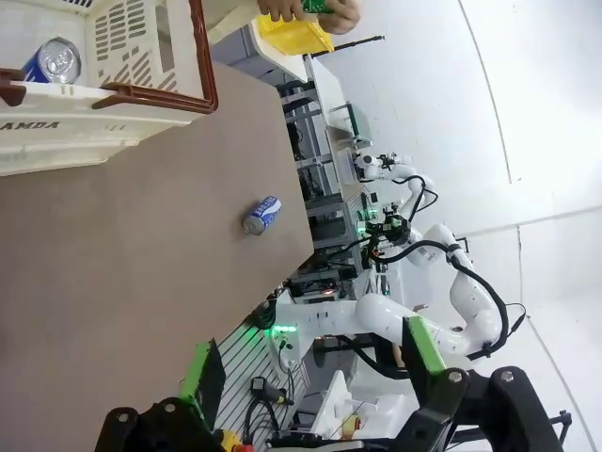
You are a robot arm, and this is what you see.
| the point at (26, 285) vs the point at (538, 372) farther | The point at (538, 372) |
| the point at (373, 54) range from camera | 412 centimeters |
| the point at (514, 35) z-depth | 346 centimeters |
| 3D dist the point at (55, 263) to the point at (54, 211) | 6 centimeters |
| range to the point at (55, 263) | 33 centimeters |
